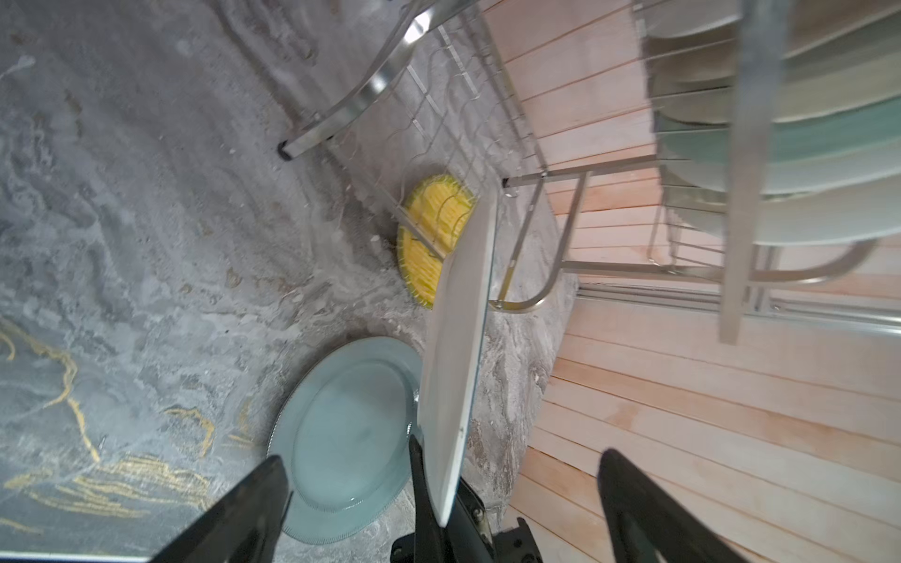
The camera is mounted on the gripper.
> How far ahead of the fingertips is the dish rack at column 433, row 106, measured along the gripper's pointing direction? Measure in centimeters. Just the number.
43.2
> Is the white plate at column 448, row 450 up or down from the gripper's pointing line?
down
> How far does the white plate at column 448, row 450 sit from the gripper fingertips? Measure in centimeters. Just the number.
4.1
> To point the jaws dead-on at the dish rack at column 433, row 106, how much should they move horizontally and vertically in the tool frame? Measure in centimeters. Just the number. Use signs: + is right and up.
[-0.5, +10.4]
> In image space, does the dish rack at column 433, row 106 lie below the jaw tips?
No
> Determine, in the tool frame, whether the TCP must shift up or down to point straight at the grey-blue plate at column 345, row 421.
down
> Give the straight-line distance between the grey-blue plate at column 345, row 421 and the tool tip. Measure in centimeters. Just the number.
31.5
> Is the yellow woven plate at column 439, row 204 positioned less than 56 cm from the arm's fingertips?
Yes
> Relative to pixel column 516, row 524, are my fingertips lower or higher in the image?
Higher
